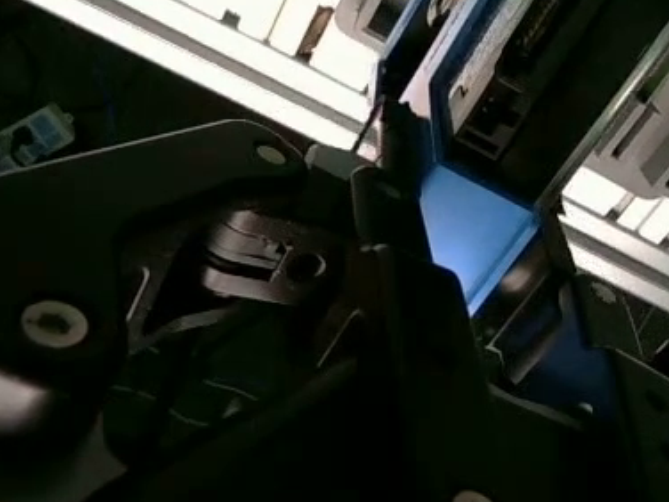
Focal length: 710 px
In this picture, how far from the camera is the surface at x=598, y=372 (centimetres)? 10 centimetres.
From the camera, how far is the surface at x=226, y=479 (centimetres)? 7 centimetres.
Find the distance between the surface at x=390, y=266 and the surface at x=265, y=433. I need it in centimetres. 3 centimetres.
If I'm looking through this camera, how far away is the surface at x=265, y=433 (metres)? 0.07 metres.
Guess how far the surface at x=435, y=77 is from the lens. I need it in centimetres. 15 centimetres.
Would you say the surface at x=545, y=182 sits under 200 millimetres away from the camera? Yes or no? Yes.
